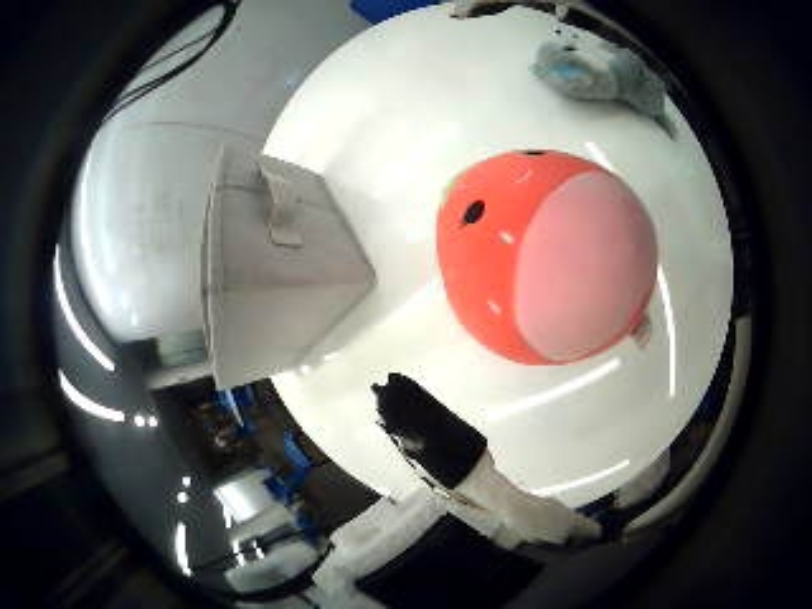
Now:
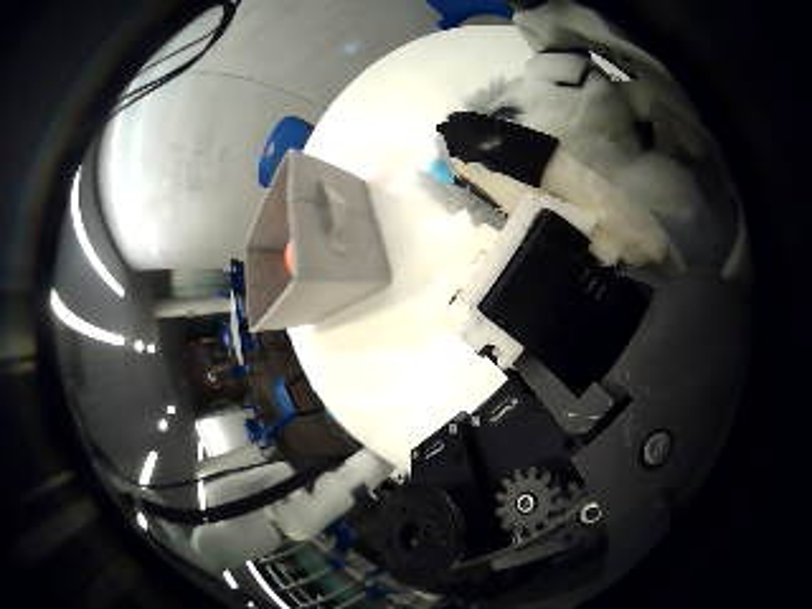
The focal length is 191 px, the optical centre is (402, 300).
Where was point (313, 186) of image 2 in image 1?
[249, 174]
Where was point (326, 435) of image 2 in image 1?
[348, 480]
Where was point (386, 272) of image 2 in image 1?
[368, 270]
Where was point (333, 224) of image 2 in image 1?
[272, 206]
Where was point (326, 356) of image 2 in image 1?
[317, 406]
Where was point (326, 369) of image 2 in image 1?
[322, 421]
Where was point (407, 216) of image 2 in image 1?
[379, 192]
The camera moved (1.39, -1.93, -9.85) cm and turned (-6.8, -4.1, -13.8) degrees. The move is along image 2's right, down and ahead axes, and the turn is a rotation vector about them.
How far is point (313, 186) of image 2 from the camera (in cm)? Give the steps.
In image 1: (249, 174)
Lens distortion: too large to triangulate
Depth by eye ≈ 22.9 cm
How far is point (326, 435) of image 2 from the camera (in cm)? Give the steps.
In image 1: (348, 480)
Lens distortion: too large to triangulate
Depth by eye ≈ 217.0 cm
